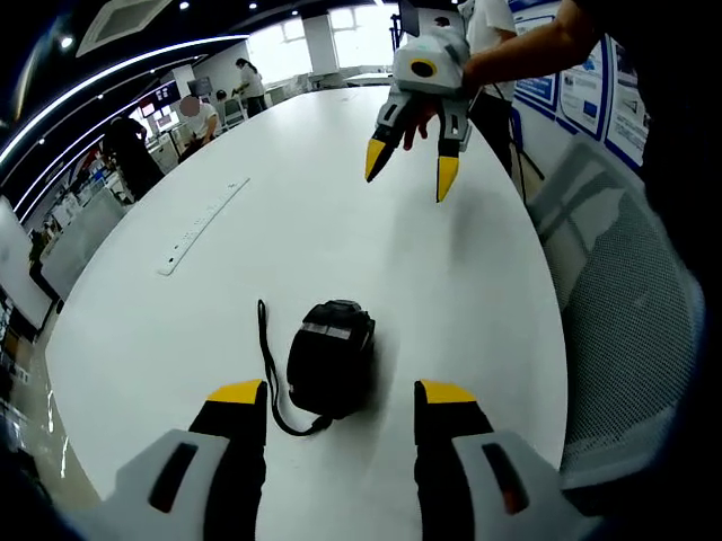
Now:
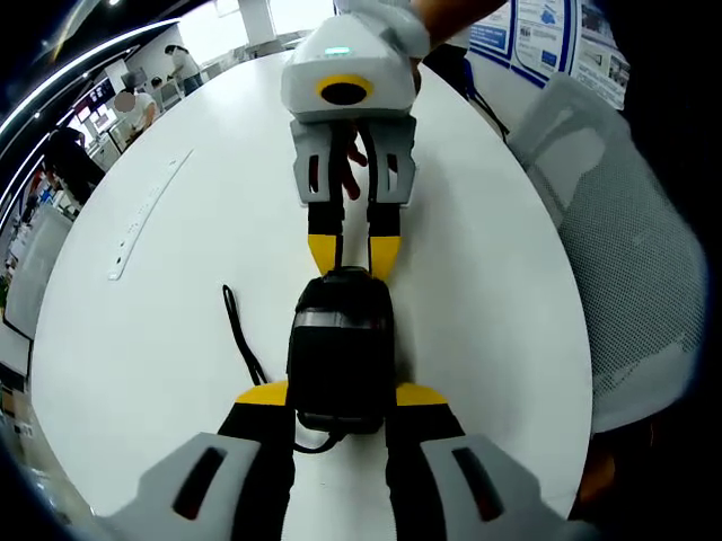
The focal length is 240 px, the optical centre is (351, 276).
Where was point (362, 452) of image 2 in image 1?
[334, 447]
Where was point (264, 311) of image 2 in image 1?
[288, 325]
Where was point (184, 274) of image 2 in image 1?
[230, 283]
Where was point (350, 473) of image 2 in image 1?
[319, 463]
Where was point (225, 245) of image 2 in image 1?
[267, 268]
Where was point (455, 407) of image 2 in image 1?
hidden
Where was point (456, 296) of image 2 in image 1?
[440, 341]
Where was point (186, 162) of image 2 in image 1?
[245, 187]
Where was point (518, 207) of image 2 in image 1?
[522, 269]
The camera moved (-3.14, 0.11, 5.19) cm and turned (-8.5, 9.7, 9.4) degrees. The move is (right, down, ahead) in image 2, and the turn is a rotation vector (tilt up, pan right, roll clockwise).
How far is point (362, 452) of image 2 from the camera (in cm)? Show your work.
In image 1: (334, 447)
Lens distortion: too large to triangulate
Estimated depth ≈ 13.9 cm
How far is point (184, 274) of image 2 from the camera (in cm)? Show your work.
In image 1: (230, 283)
Lens distortion: too large to triangulate
Estimated depth ≈ 22.5 cm
